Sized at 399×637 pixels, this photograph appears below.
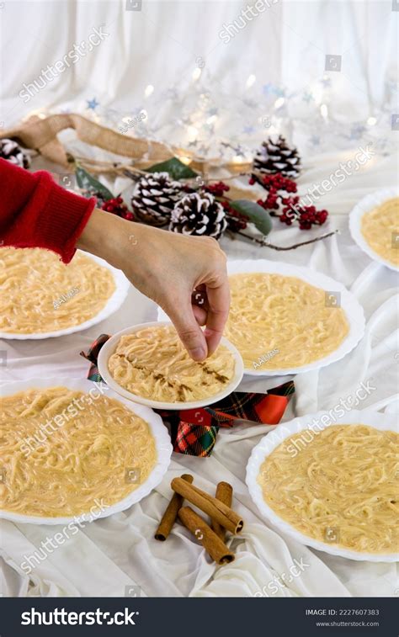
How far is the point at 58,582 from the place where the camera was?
5.69 feet

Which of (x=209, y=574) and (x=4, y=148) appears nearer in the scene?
(x=209, y=574)

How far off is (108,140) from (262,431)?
1887mm

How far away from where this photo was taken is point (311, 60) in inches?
181

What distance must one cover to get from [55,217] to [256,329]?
89 centimetres

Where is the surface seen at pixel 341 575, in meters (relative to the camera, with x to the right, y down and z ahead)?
(0.33, 0.59, 1.80)

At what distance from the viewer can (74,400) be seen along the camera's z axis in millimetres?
2188

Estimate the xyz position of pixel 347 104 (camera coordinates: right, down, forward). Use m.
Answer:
(0.84, -1.22, 4.43)

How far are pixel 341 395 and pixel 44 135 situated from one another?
6.69ft

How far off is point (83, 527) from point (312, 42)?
3558 millimetres

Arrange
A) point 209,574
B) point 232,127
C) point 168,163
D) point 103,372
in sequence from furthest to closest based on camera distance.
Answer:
point 232,127 > point 168,163 > point 103,372 > point 209,574

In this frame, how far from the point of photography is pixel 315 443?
210cm

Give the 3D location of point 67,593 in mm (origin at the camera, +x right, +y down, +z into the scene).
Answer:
(-291, 609, 1722)

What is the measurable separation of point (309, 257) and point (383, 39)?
2.12 m

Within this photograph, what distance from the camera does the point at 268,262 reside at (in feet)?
9.49

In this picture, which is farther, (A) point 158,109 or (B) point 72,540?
(A) point 158,109

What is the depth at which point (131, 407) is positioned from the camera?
216 centimetres

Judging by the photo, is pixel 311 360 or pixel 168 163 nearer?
pixel 311 360

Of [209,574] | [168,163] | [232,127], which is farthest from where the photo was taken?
[232,127]

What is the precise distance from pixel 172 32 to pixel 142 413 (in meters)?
2.94

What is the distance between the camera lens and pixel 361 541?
71.0 inches

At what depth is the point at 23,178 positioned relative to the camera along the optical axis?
190 centimetres

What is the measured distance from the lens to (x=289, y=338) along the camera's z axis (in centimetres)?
253
